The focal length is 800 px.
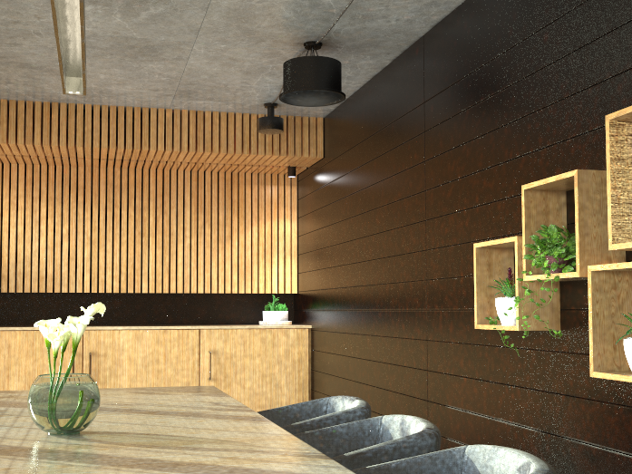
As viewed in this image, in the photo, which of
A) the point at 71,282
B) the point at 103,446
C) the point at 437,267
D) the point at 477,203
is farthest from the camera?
the point at 71,282

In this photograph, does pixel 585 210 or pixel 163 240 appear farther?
pixel 163 240

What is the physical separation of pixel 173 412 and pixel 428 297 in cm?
249

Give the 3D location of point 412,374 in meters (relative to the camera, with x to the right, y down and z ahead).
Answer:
(0.73, 1.05, 6.14)

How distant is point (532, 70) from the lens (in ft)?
15.0

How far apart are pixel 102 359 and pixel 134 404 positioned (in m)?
4.22

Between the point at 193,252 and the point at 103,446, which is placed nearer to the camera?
the point at 103,446

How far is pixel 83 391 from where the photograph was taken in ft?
10.5

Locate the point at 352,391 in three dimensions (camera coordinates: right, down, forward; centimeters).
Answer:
(34, 145, 751)

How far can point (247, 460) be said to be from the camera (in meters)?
2.69

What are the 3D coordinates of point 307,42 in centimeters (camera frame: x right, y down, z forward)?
(-6, -149, 621)

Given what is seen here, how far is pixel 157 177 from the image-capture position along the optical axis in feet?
30.3

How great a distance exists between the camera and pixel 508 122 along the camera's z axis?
4827 mm

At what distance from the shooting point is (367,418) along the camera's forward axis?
14.0ft

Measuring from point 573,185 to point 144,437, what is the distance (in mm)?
2380

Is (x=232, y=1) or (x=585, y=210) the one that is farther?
(x=232, y=1)

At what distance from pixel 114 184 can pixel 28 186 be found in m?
0.94

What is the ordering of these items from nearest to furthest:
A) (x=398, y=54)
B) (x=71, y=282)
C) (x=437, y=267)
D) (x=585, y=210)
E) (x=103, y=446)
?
1. (x=103, y=446)
2. (x=585, y=210)
3. (x=437, y=267)
4. (x=398, y=54)
5. (x=71, y=282)

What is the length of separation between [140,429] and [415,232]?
3.24 metres

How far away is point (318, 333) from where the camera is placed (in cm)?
866

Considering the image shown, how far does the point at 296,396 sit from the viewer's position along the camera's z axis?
8.83 meters

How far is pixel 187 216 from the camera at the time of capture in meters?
9.29

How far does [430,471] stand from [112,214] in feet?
22.8
